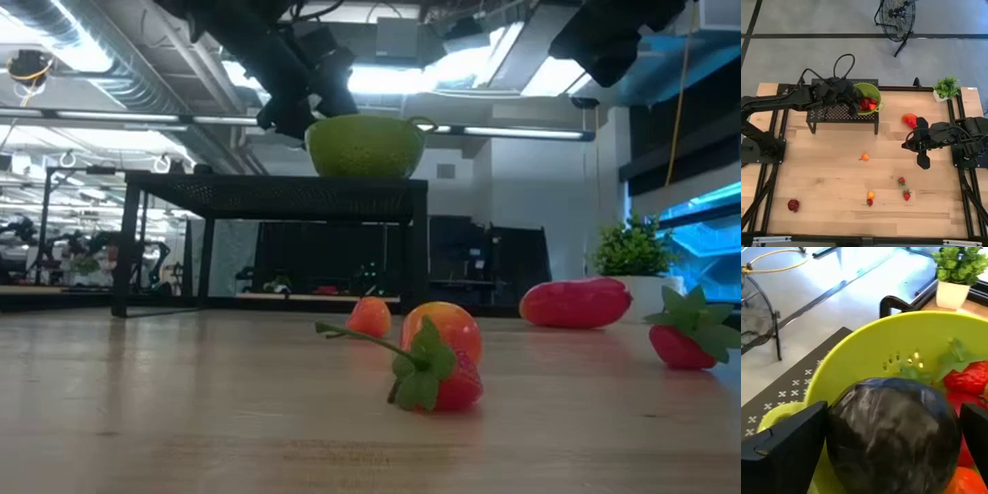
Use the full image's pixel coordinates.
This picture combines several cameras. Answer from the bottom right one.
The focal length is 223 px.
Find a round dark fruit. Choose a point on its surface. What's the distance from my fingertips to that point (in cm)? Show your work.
Where the fingertips would meet: at (893, 411), depth ≈ 11.0 cm
Round dark fruit: at (890, 421), depth ≈ 8.5 cm
Forward = object depth - fingertip depth = 8.5 - 11.0 = -2.5 cm
Right of the fingertips ≈ -0.3 cm
Down from the fingertips ≈ -0.1 cm
Straight-line distance = sqrt(forward^2 + right^2 + down^2) = sqrt((-2.5)^2 + (-0.3)^2 + (-0.1)^2) = 2.5 cm
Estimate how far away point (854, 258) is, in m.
2.473
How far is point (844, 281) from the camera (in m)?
2.166
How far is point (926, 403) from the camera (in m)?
0.090
